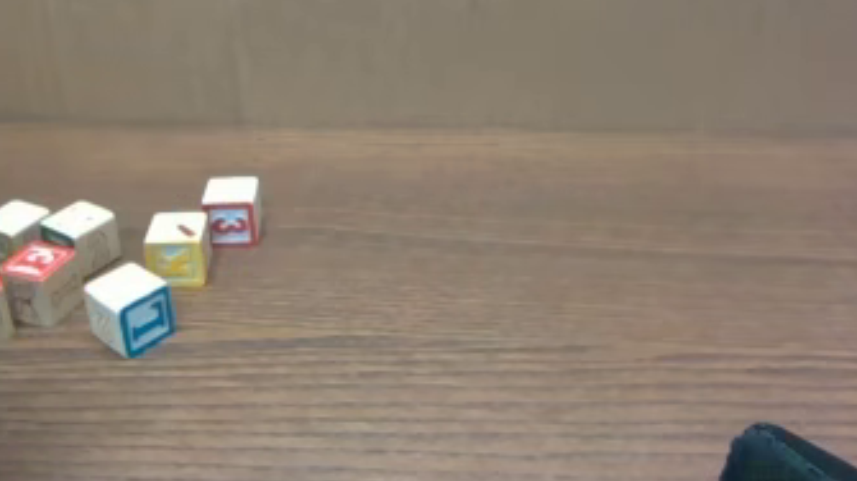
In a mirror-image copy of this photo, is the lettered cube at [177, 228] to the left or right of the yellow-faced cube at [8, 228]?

Left.

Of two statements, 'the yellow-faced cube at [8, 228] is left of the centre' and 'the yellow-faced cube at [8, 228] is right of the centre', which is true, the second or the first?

The first.

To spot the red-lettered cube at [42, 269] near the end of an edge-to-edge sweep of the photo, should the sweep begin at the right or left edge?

Right.

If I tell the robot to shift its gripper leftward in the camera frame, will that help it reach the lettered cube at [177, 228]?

Yes.

